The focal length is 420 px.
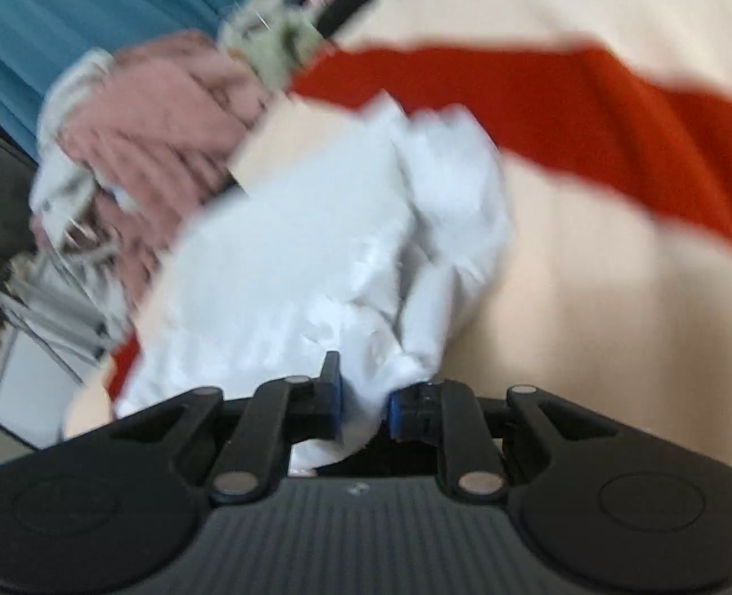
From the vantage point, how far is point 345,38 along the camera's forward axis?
402 mm

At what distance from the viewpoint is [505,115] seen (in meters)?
0.20

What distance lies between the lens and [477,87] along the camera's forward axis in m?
0.22

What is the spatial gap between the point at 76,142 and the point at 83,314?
0.78 metres

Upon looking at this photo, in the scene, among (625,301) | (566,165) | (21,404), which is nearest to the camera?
(625,301)

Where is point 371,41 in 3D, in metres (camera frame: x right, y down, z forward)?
(0.006, -0.245, 0.350)

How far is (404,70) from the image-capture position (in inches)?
11.07

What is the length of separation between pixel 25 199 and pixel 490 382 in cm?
177.1

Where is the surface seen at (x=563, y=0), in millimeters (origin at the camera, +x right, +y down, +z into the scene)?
(126, -183, 192)

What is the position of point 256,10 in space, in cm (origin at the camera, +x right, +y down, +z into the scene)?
(-34.5, -89.3, 105.7)

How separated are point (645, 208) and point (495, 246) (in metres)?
0.07

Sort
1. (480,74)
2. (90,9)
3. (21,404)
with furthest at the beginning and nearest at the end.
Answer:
1. (21,404)
2. (90,9)
3. (480,74)

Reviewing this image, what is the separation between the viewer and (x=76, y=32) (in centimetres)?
94.6

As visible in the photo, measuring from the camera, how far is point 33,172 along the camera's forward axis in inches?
46.51

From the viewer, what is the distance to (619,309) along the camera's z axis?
125mm

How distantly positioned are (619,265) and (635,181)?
36mm

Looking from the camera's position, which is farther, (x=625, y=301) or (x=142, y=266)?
(x=142, y=266)

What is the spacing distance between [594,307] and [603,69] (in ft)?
0.39

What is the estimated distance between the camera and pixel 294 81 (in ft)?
1.39

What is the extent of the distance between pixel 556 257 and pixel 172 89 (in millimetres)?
937

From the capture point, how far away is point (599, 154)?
0.488 ft

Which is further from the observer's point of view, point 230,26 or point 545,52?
point 230,26
